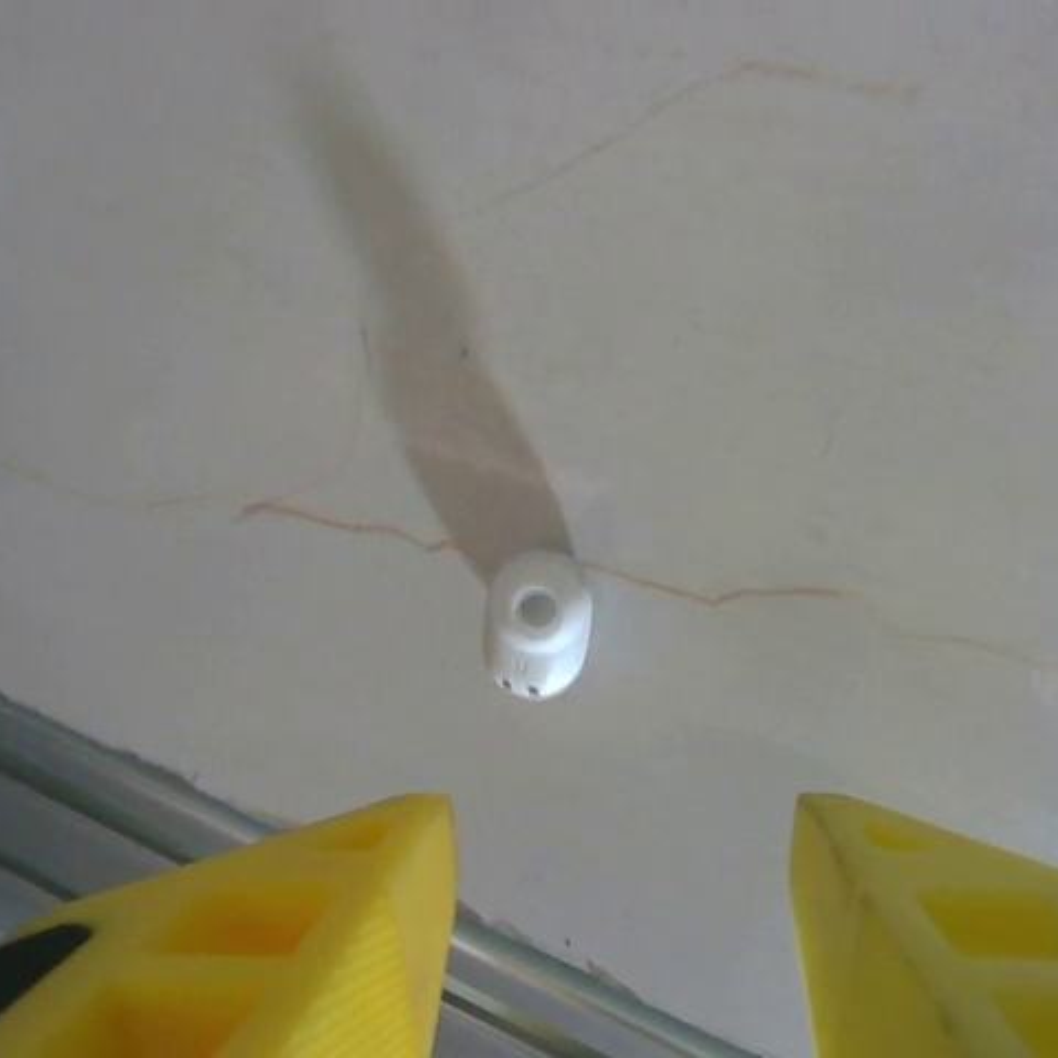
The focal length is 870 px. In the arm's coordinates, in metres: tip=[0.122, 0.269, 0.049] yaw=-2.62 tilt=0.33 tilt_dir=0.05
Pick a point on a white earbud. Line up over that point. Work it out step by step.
White earbud: pixel (538, 622)
Going straight down, the gripper lands at: (697, 682)
Error right in the picture: about -0.021 m
Error up in the picture: about 0.012 m
Picture right, in the arm's axes = (cos(yaw), sin(yaw)) = (cos(-2.62), sin(-2.62)) = (-0.867, -0.498)
Picture up, in the arm's axes = (-sin(yaw), cos(yaw)) = (0.498, -0.867)
Move = error right * picture right + error up * picture up = -0.021 * (-0.867, -0.498) + 0.012 * (0.498, -0.867) = (0.024, 0.000) m
Target = tip + move = (0.122, 0.269) + (0.024, 0.000) = (0.146, 0.269) m
Distance to move = sqrt(0.024^2 + 0.000^2) = 0.024 m
Lined up to begin with (within 0.02 m)? 0.024 >= 0.02, so no
